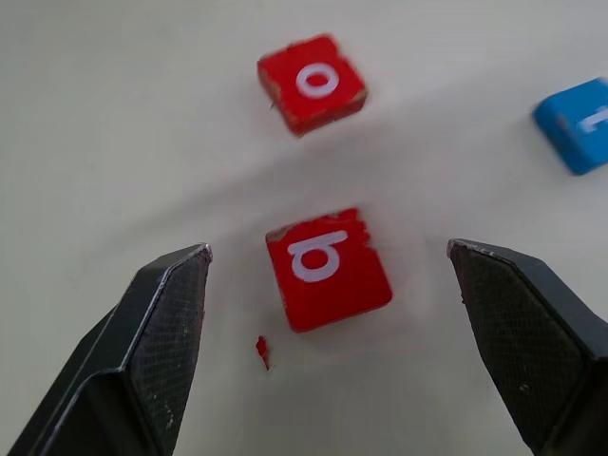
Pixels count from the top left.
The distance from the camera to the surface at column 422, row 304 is 10.5 centimetres.
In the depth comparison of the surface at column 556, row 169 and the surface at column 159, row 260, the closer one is the surface at column 159, row 260.
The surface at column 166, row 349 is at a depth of 7.0 centimetres.
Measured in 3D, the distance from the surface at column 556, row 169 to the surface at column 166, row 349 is 13.1 centimetres.
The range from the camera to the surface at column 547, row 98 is 12.8 centimetres.
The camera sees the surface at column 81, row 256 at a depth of 11.8 centimetres.
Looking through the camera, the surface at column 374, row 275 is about 10.4 centimetres away.
